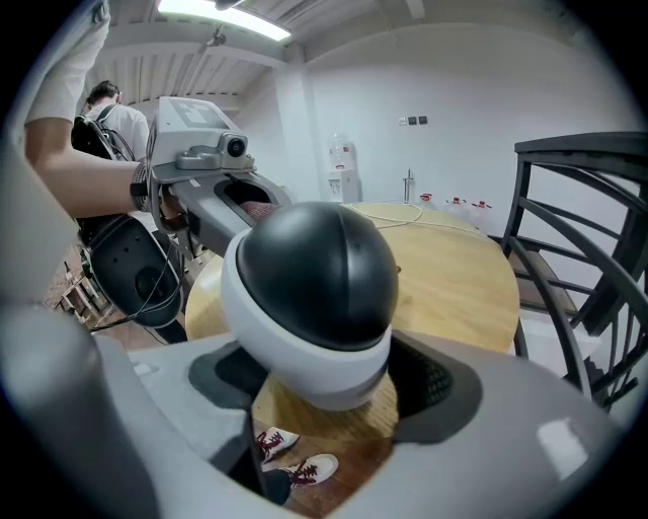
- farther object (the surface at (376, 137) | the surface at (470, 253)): the surface at (376, 137)
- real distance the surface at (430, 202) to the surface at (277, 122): 239 cm
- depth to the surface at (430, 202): 139 cm
